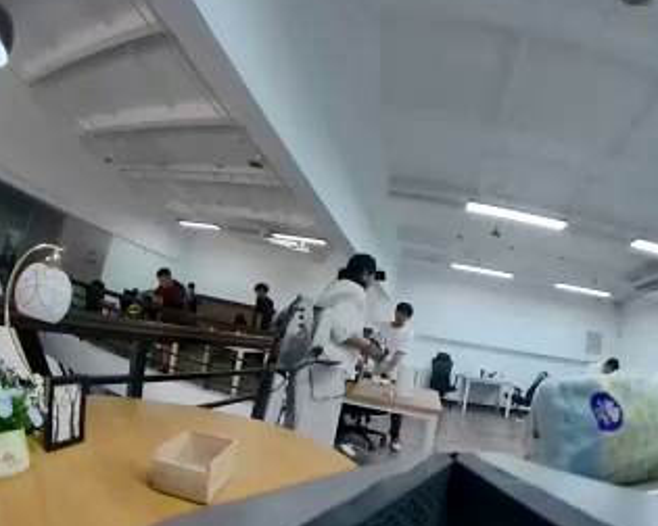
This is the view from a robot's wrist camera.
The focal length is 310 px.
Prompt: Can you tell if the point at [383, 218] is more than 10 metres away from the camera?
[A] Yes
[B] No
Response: B

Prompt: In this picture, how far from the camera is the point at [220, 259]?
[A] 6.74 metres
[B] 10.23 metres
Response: A

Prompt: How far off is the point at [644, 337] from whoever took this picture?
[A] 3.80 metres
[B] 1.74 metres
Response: A

